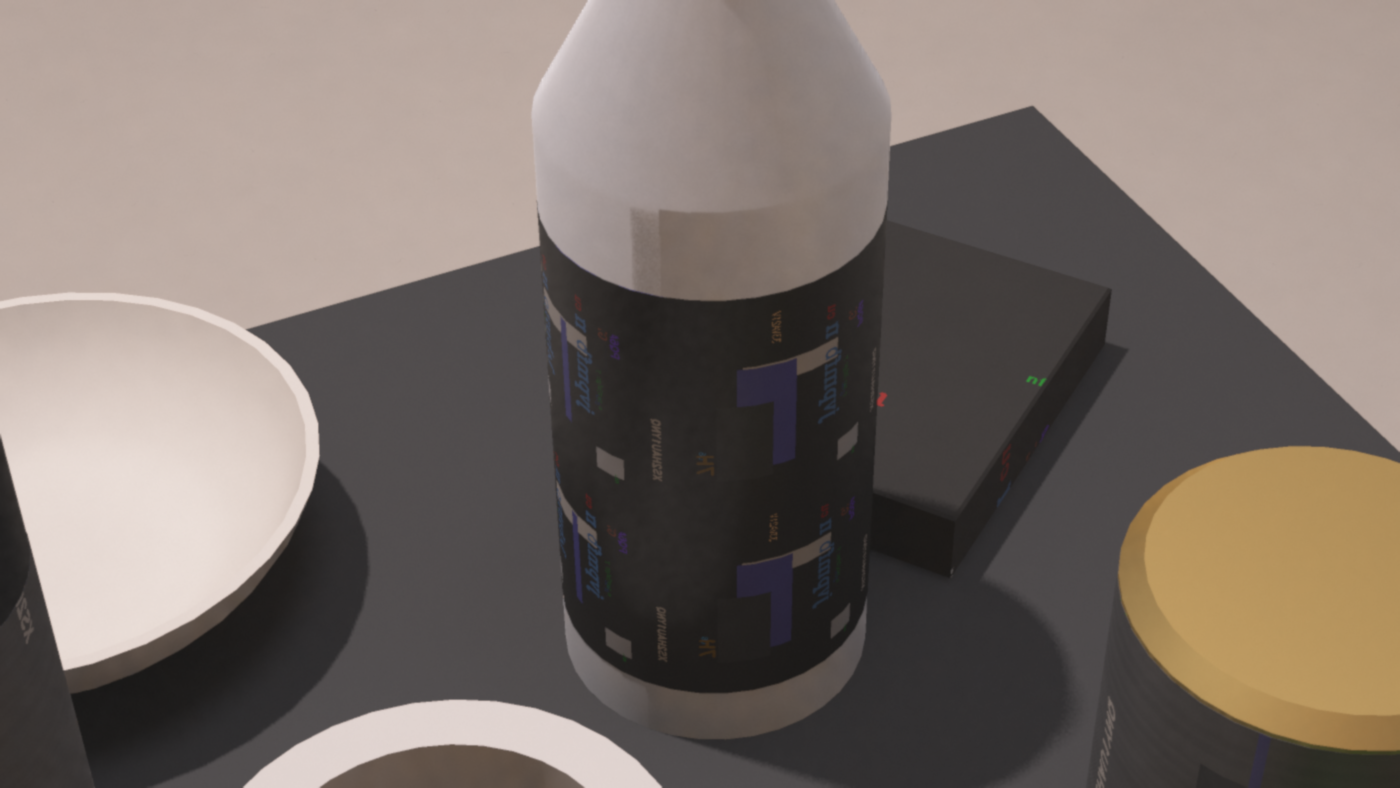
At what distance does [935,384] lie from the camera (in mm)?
590

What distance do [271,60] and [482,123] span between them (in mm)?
207

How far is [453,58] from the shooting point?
1.98 metres

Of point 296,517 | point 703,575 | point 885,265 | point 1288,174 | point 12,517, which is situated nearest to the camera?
point 12,517

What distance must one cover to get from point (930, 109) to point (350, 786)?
1.48 meters

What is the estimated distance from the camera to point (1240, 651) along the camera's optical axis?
397 mm

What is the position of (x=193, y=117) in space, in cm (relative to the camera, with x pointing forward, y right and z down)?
(191.8, -40.9, -22.3)

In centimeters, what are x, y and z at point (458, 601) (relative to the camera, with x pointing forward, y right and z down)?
(56.2, -5.7, 4.9)

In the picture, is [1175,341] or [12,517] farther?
[1175,341]

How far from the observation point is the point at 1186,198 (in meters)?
1.82

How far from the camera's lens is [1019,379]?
1.939 ft

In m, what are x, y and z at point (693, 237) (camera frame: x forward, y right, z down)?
(0.439, -0.001, -0.029)

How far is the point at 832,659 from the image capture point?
52.9cm

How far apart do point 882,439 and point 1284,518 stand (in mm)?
165

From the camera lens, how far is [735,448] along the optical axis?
1.551ft

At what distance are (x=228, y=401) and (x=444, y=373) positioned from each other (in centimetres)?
6.3

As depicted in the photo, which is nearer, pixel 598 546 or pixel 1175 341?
pixel 598 546

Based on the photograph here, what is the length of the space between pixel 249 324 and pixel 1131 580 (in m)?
1.36

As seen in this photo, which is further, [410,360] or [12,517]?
[410,360]

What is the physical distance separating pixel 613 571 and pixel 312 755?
7.3 cm

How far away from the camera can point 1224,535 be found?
418 millimetres

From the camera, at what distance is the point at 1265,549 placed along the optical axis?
1.362 feet

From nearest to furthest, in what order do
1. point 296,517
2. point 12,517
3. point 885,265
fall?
point 12,517 < point 296,517 < point 885,265
